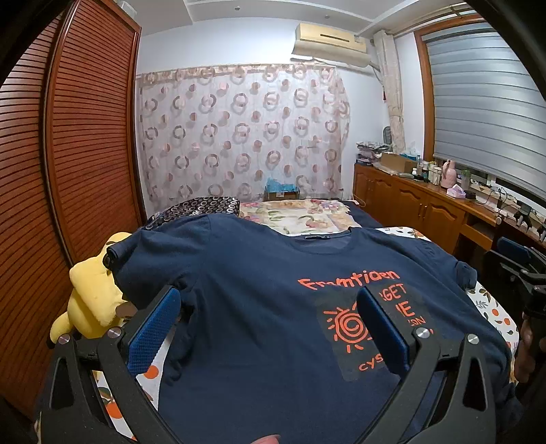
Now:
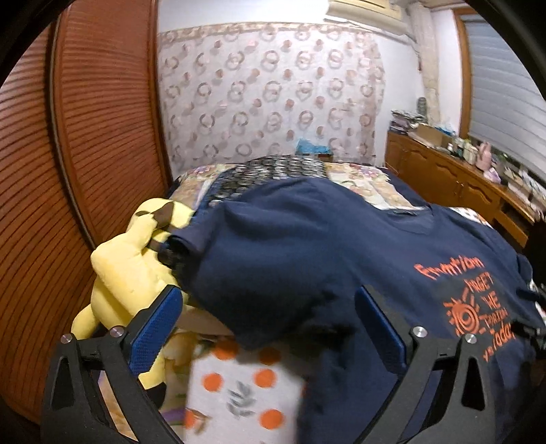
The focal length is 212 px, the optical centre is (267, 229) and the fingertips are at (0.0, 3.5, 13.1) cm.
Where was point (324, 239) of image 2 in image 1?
[197, 255]
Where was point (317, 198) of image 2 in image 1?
[207, 228]
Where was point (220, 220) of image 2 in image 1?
[137, 241]
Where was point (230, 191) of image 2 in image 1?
[157, 225]
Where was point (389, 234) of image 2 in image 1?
[285, 255]
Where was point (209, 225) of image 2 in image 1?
[128, 243]
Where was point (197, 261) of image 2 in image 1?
[121, 264]
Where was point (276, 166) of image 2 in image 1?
[198, 206]
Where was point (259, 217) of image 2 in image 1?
[161, 240]
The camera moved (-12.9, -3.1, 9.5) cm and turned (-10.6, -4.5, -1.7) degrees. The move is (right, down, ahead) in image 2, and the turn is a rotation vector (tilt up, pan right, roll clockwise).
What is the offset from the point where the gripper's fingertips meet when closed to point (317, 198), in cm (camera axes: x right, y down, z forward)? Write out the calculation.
In image 1: (207, 228)
Lens distortion: small
Without the rotation = (207, 228) rotated by (10.6, 4.5, 1.7) degrees = (224, 187)
Disparity in x = 224 − 317 = -93 px
Pixels from centre = 224 − 267 = -43 px
Depth = (focal length × move right − pixels from centre × move ahead) / disparity = (212 × (-12.9) − (-43) × 9.5) / (-93) = (-2734.8 − (-408.5)) / (-93) = -2326.3 / (-93) = 25.0 cm
Right of the camera ≈ 6.0 cm
Down from the camera ≈ -3.8 cm
Offset = (right, down, depth) − fingertips = (6.0, -3.8, 25.0) − (0.0, 3.5, 13.1) = (6.0, -7.3, 11.9) cm
Would closing now pinch that exact spot? no
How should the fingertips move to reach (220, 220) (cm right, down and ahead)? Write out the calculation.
In image 1: (137, 241)
Lens distortion: too large to triangulate
Estimated depth ≈ 19.2 cm
Right of the camera ≈ -4.4 cm
Down from the camera ≈ -0.9 cm
Offset = (right, down, depth) − fingertips = (-4.4, -0.9, 19.2) − (0.0, 3.5, 13.1) = (-4.4, -4.4, 6.1) cm
Would closing now pinch that exact spot? no
